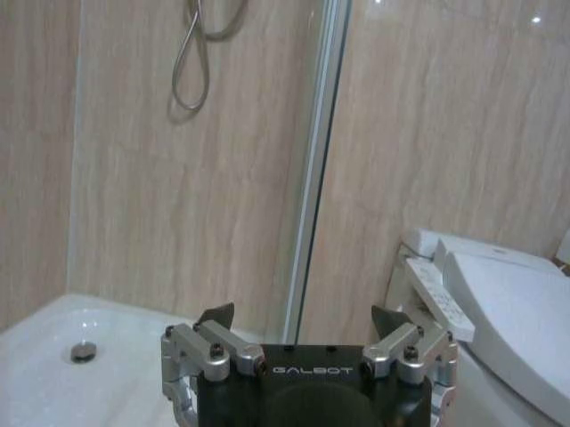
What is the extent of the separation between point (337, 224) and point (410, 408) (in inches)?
40.12

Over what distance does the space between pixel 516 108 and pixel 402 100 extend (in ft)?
1.49

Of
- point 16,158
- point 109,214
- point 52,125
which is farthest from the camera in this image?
point 109,214

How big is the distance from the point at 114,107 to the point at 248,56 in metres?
0.51

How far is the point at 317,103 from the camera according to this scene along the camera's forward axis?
2.139 ft

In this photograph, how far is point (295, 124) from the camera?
103.2 centimetres

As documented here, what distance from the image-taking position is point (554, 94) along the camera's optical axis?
1.12m

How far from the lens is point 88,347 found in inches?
37.91

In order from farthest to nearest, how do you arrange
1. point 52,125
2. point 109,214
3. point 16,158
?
point 109,214
point 52,125
point 16,158

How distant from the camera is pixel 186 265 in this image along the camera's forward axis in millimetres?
1108

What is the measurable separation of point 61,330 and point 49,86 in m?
0.61

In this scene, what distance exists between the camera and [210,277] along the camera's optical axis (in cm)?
111.7

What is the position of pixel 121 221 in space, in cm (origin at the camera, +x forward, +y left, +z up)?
(108.1, 63.4, -1.5)

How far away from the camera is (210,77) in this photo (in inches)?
41.29

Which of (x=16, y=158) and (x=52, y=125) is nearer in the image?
(x=16, y=158)

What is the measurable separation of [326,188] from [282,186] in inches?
6.57

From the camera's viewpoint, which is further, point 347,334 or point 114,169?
point 347,334

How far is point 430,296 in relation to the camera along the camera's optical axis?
759 millimetres

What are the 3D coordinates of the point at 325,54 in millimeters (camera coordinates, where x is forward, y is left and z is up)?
(654, -81, 274)

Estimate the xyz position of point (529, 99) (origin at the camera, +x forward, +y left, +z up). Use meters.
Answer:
(1.119, -0.932, 0.340)

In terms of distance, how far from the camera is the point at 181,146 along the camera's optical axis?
1.07m

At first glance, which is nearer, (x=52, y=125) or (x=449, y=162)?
(x=52, y=125)

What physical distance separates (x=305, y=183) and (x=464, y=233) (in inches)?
33.29
